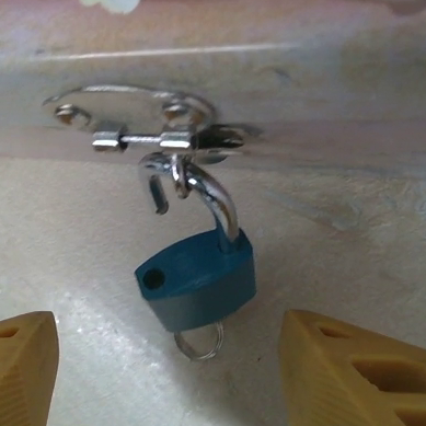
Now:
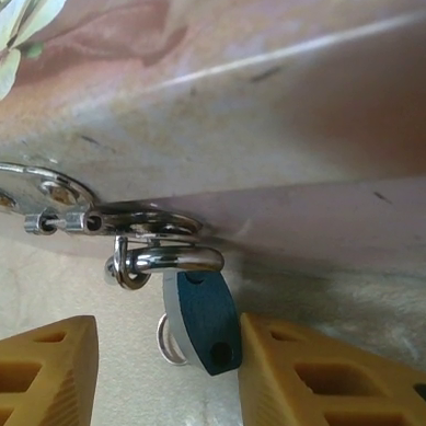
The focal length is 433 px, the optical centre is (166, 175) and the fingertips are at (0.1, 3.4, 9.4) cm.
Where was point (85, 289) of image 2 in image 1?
[23, 192]
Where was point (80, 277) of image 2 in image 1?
[13, 181]
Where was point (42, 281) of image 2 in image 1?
out of view
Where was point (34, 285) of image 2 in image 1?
out of view
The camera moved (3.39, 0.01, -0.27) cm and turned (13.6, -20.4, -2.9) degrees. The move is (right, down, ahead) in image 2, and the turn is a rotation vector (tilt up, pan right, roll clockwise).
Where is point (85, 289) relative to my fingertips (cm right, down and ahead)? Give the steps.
In image 1: (23, 192)
Lens distortion: small
With the camera's turn undone = (23, 192) rotated by (-13.6, 20.4, 2.9) degrees = (177, 292)
Shift in x = 177 − 85 = 92 px
Pixels from centre = 177 − 166 = 11 px
Depth = (focal length × move right − pixels from centre × move ahead) ÷ shift = (433 × 3.39 − 11 × (-0.27)) ÷ 92 = (1467.87 − (-2.97)) ÷ 92 = 1470.84 ÷ 92 = 16.0 cm
Right of the camera = (x − centre x) × depth ÷ focal length = (85 − 166) × 16.0 ÷ 433 = -3.0 cm
Down from the camera = (y − centre y) × depth ÷ focal length = (289 − 175) × 16.0 ÷ 433 = 4.2 cm
Offset = (right, down, depth) − fingertips = (-3.0, 4.2, 16.0) − (0.1, 3.4, 9.4) = (-3.1, 0.8, 6.6) cm
Between the fingers? no
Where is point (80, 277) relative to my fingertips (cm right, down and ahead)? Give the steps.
In image 1: (13, 181)
Lens distortion: small
With the camera's turn undone = (13, 181) rotated by (-13.6, 20.4, 2.9) degrees = (169, 280)
Shift in x = 169 − 80 = 89 px
Pixels from centre = 169 − 166 = 3 px
Depth = (focal length × move right − pixels from centre × move ahead) ÷ shift = (433 × 3.39 − 3 × (-0.27)) ÷ 89 = (1467.87 − (-0.81)) ÷ 89 = 1468.68 ÷ 89 = 16.5 cm
Right of the camera = (x − centre x) × depth ÷ focal length = (80 − 166) × 16.5 ÷ 433 = -3.3 cm
Down from the camera = (y − centre y) × depth ÷ focal length = (277 − 175) × 16.5 ÷ 433 = 3.9 cm
Offset = (right, down, depth) − fingertips = (-3.3, 3.9, 16.5) − (0.1, 3.4, 9.4) = (-3.4, 0.5, 7.1) cm
Between the fingers? no
